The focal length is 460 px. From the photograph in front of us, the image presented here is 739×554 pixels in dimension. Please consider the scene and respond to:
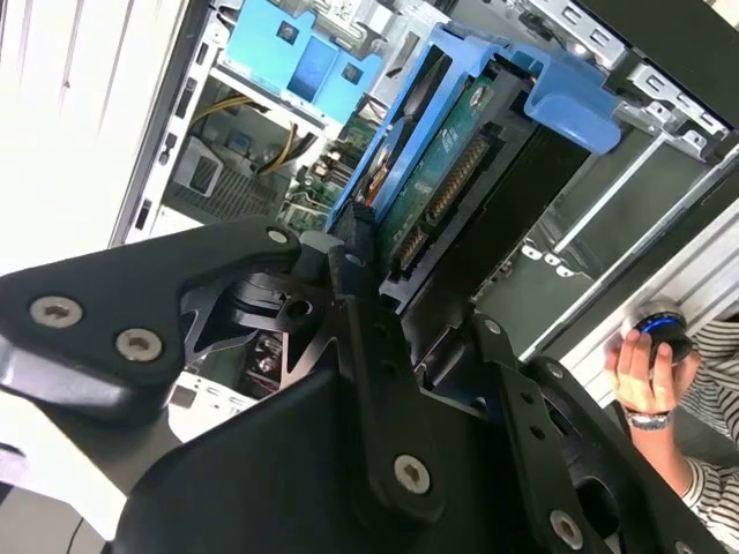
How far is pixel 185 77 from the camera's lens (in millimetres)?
274

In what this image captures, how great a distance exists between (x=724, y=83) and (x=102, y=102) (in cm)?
50.8

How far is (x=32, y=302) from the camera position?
2.53 inches

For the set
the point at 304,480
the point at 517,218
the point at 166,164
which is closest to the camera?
the point at 304,480

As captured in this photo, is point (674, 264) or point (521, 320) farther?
point (674, 264)

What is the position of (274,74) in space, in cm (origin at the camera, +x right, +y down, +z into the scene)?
(-5.5, -11.9, 27.1)

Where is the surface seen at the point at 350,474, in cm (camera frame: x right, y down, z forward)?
(-0.2, 2.9, 6.6)

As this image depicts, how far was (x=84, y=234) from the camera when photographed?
1.721 feet

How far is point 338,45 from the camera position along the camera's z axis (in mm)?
266

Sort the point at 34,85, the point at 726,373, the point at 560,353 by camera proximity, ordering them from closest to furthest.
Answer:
the point at 560,353 → the point at 34,85 → the point at 726,373

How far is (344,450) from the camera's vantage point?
0.069m

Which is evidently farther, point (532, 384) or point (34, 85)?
point (34, 85)

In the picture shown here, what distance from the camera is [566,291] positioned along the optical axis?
1.282 ft

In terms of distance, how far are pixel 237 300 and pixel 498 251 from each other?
0.228ft

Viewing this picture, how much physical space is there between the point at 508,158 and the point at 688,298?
579mm

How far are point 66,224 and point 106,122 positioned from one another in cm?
13.9

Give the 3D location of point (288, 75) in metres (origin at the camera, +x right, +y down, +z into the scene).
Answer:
(-0.047, -0.119, 0.271)

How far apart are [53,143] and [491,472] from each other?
1.796 ft

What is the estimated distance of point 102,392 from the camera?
0.061 meters

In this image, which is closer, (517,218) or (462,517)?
(462,517)

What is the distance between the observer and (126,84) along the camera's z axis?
43.8cm

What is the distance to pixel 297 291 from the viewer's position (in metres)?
0.111

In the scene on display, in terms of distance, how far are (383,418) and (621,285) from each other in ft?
1.099
